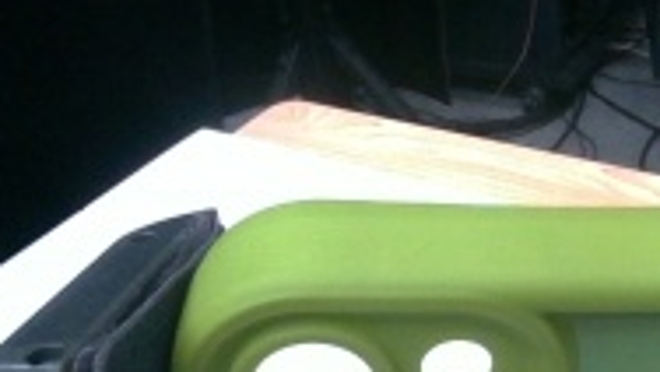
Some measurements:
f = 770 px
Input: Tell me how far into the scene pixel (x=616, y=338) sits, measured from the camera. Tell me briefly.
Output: Looks like 0.07 m.
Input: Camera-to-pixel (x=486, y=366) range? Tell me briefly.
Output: 0.07 m.
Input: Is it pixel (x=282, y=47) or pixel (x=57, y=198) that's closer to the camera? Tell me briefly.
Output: Pixel (x=57, y=198) is nearer.
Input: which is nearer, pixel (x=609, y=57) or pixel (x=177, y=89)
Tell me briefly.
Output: That would be pixel (x=177, y=89).
